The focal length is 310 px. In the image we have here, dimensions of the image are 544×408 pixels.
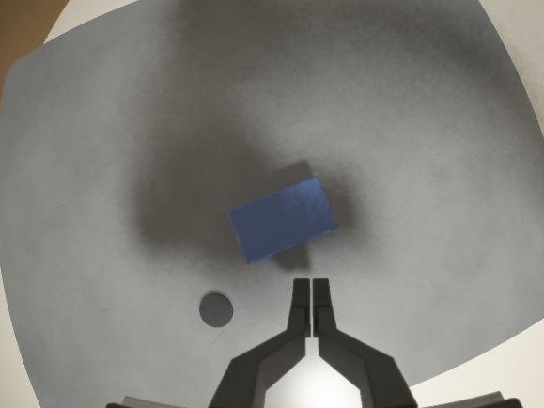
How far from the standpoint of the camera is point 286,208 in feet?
0.472

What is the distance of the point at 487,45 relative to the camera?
0.174 m

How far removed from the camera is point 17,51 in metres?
1.155

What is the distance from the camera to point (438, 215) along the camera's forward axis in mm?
158

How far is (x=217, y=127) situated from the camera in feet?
0.556

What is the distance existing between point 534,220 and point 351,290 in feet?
0.463

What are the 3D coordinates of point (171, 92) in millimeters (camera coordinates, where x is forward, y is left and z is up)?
(174, 63, 68)

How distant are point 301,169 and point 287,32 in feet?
0.308

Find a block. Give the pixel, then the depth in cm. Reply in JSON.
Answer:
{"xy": [282, 219], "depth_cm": 14.3}

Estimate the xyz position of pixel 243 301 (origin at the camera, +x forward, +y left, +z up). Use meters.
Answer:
(0.156, 0.016, -0.051)

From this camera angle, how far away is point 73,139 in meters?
0.173

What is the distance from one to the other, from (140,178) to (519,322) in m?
0.259

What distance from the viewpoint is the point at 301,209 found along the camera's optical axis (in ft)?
0.471

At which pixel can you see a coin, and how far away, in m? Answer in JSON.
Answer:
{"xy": [216, 310], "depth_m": 0.154}

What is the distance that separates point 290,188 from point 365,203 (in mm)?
45

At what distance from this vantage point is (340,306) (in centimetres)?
15.4
